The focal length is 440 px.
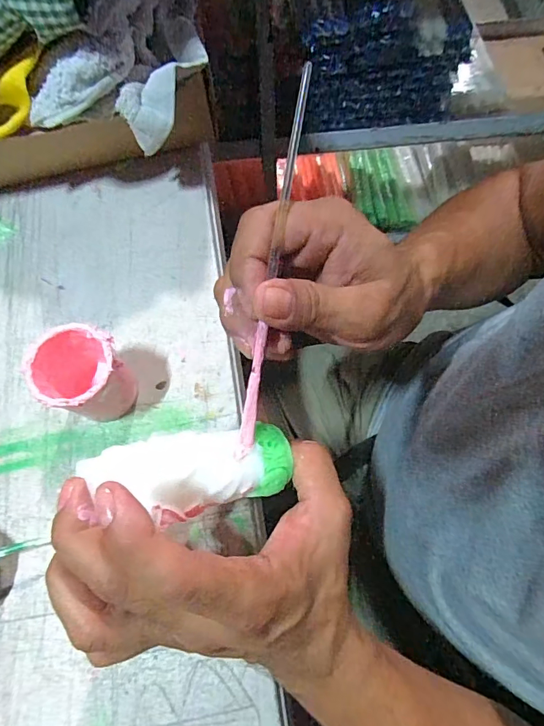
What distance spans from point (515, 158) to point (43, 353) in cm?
116.3

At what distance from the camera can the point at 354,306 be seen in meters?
0.22

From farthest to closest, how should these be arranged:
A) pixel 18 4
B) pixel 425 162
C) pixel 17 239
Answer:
pixel 425 162
pixel 17 239
pixel 18 4

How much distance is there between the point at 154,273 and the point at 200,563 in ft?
0.80

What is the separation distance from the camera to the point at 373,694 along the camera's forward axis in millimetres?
232

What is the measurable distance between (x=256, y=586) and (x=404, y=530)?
0.20m

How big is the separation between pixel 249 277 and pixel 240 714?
245 mm

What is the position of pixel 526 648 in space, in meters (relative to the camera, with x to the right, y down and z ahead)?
(0.166, 0.186, 0.287)

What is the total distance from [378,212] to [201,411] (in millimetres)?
897

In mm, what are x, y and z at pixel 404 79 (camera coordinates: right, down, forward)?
(211, -449, 699)

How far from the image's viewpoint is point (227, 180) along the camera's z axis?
2.704ft

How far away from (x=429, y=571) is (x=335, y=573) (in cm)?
14.6

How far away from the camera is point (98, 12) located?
27.4 centimetres

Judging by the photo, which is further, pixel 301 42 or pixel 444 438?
pixel 301 42

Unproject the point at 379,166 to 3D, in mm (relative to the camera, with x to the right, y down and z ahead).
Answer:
(260, -477, 1067)

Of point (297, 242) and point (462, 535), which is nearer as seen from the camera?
point (297, 242)

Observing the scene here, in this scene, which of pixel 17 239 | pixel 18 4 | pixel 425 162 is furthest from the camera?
pixel 425 162

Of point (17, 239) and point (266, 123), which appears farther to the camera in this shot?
point (266, 123)

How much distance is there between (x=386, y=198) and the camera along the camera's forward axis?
107.4 centimetres

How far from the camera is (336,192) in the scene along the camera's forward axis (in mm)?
1075

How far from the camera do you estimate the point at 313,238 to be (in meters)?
0.21

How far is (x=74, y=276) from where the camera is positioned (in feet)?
1.15

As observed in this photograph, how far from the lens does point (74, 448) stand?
0.30 metres
